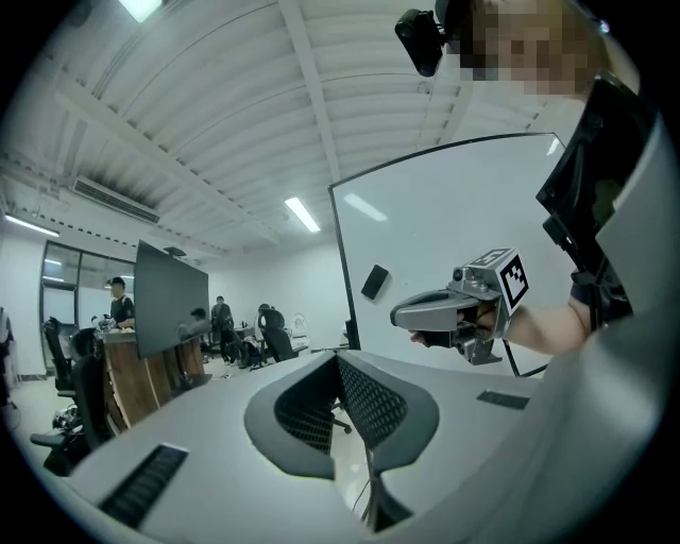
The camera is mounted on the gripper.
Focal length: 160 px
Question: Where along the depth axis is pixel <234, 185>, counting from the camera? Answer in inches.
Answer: 76.8 in

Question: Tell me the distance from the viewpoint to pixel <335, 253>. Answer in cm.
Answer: 366.2 cm

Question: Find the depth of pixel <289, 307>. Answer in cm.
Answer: 352.9 cm

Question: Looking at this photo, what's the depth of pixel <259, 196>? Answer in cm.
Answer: 235.5 cm

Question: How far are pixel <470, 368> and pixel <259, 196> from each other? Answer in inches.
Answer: 118.5 in

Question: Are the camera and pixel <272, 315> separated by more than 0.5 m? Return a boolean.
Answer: True

